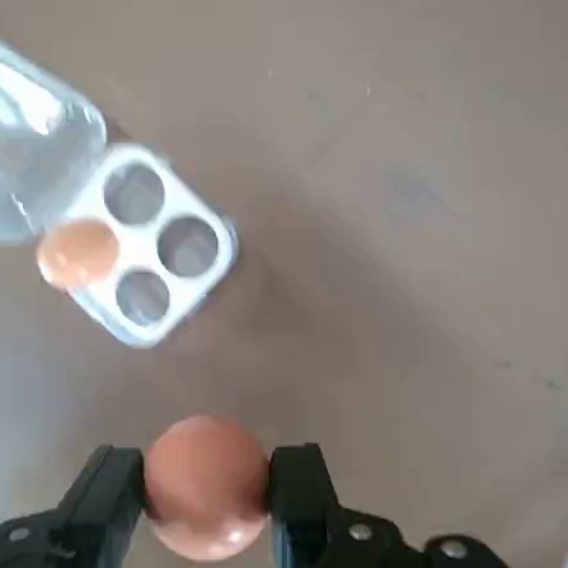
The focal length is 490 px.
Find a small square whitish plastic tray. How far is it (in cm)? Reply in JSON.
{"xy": [167, 248], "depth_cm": 32.2}
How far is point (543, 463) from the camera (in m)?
0.327
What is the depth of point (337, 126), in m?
0.300
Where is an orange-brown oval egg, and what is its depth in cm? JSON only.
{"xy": [207, 488], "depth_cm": 12.4}
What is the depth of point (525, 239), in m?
0.296
